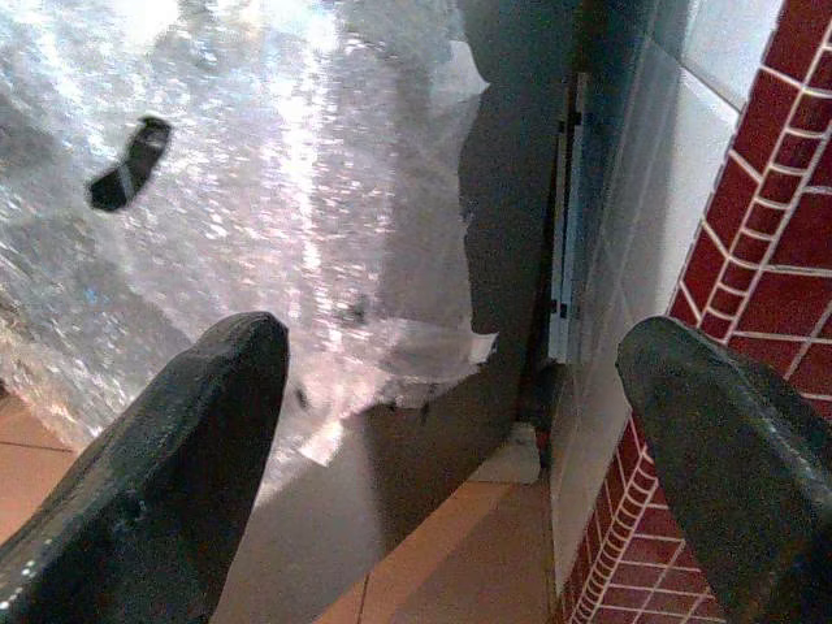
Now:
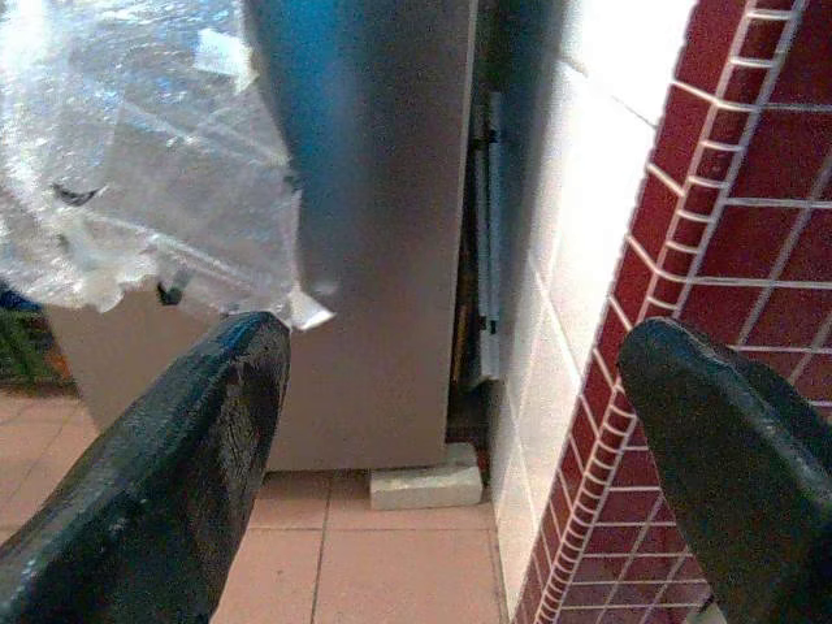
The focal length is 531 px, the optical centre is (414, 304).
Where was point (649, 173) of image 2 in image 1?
[729, 159]
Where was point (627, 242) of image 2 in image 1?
[701, 228]
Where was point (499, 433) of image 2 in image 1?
[562, 416]
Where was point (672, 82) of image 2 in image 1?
[760, 67]
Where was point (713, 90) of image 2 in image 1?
[801, 76]
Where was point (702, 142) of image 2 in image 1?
[786, 129]
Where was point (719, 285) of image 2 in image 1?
[793, 274]
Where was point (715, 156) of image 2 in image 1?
[798, 143]
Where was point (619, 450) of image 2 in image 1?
hidden
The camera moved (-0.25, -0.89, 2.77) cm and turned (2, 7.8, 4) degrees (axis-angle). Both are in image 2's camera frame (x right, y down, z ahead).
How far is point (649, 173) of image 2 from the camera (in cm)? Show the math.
Same point in image 1: (729, 159)
Lens distortion: small
With the camera's turn undone = (729, 159) rotated by (-2, -7.8, -4) degrees = (627, 170)
Shift in x = 627 - 649 = -22 px
Pixels from centre = 627 - 414 = 213 px
Depth = (focal length * move right - pixels from centre * move ahead) / shift = (531 * (-0.25) - 213 * 2.77) / (-22) = (-132.75 - 590.01) / (-22) = -722.76 / (-22) = 32.9 cm
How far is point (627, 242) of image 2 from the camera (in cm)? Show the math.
Same point in image 1: (701, 228)
Lens distortion: small
With the camera's turn undone = (701, 228) rotated by (-2, -7.8, -4) degrees = (608, 235)
Shift in x = 608 - 627 = -19 px
Pixels from centre = 608 - 414 = 194 px
Depth = (focal length * move right - pixels from centre * move ahead) / shift = (531 * (-0.25) - 194 * 2.77) / (-19) = (-132.75 - 537.38) / (-19) = -670.13 / (-19) = 35.3 cm
